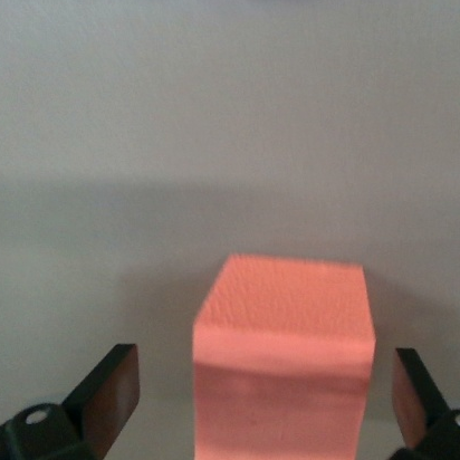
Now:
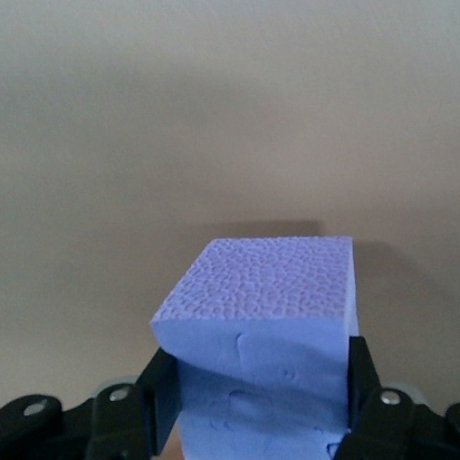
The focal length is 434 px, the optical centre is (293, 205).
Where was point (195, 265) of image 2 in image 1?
moved
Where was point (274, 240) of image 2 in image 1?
moved
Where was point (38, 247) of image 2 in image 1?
[6, 52]
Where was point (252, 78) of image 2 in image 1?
out of view
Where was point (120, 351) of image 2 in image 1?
[124, 160]
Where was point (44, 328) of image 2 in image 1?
[37, 159]
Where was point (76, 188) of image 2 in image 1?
out of view
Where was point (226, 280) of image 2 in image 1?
moved
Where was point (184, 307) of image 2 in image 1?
moved
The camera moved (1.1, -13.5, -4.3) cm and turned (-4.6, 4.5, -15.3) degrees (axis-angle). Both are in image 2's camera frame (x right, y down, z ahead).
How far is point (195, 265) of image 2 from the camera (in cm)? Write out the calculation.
In image 1: it moved, so can't triangulate
Depth ≈ 15.9 cm
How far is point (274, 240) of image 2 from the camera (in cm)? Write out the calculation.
In image 1: it moved, so can't triangulate
Depth ≈ 17.3 cm
